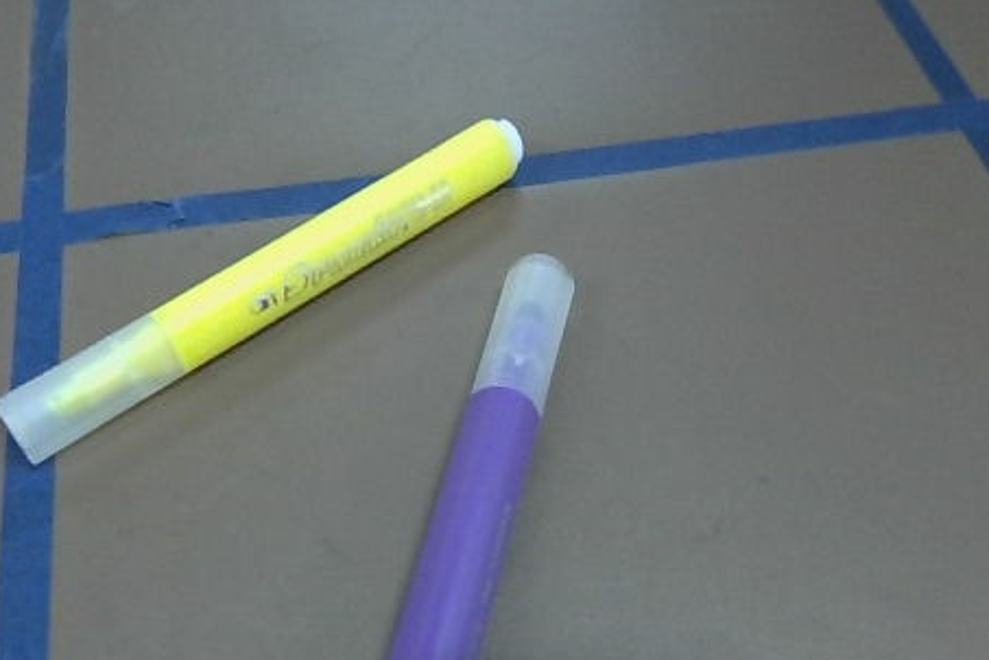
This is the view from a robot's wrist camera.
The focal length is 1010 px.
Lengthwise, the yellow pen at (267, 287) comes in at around 13 centimeters.
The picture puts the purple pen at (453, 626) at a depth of 18 centimeters.
